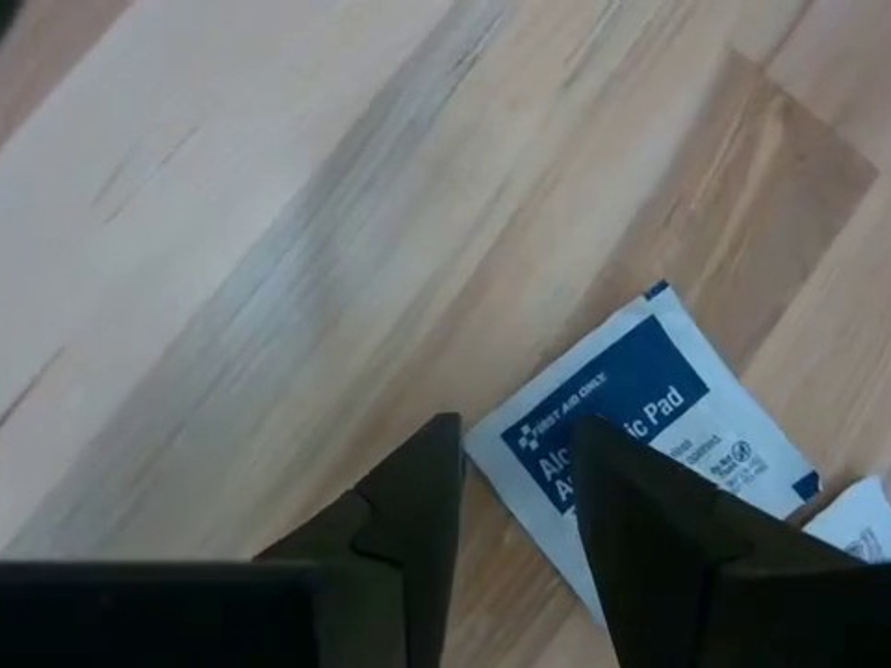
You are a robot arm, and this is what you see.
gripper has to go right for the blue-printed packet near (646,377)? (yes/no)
yes
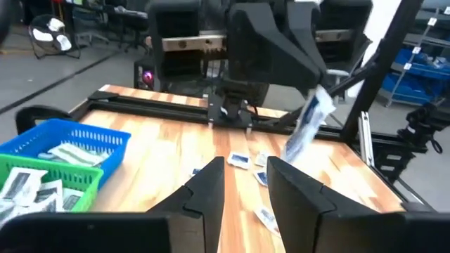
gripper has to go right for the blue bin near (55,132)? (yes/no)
no
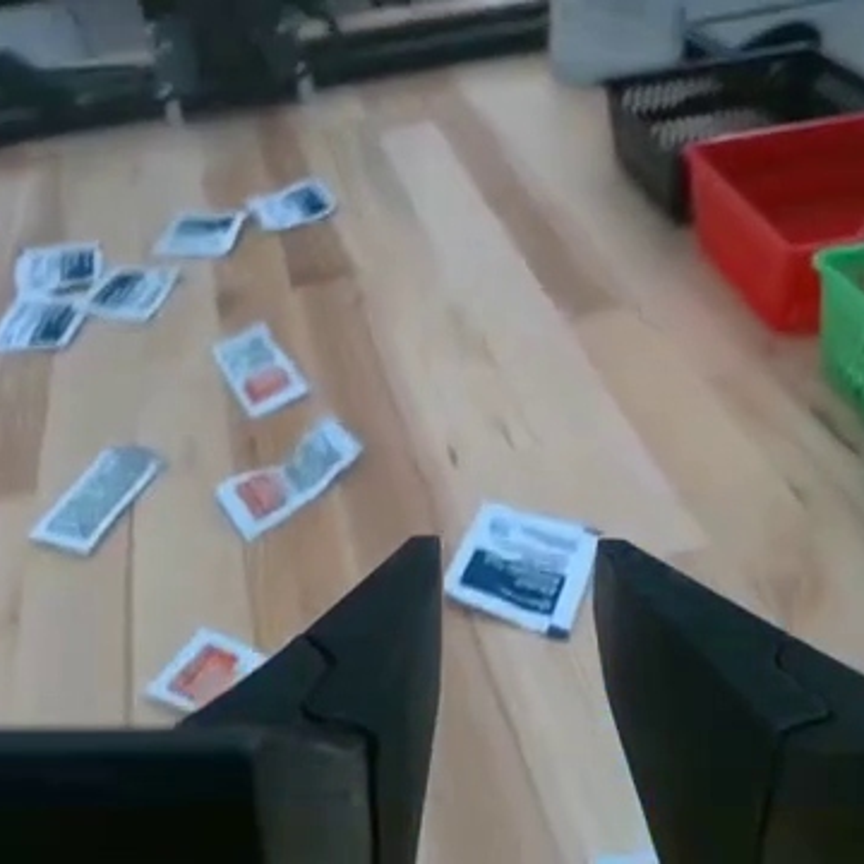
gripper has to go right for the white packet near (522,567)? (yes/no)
yes
